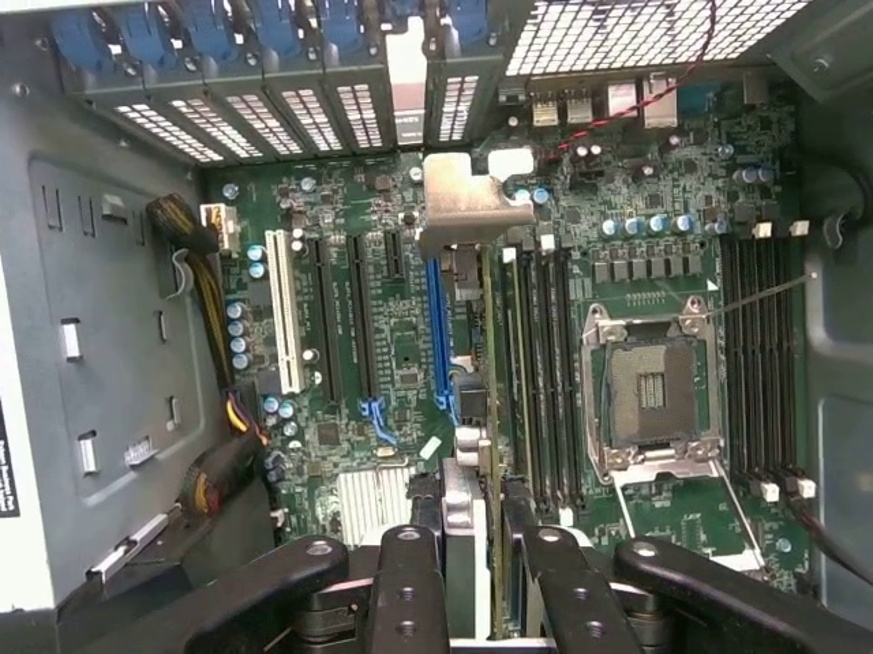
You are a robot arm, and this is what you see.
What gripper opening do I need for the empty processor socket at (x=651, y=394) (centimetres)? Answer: about 4.8 cm
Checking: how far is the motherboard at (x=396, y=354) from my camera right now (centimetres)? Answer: about 29.6 cm
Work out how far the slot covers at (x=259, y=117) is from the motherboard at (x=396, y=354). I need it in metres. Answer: about 0.137 m
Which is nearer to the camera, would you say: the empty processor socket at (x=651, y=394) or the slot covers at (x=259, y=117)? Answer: the slot covers
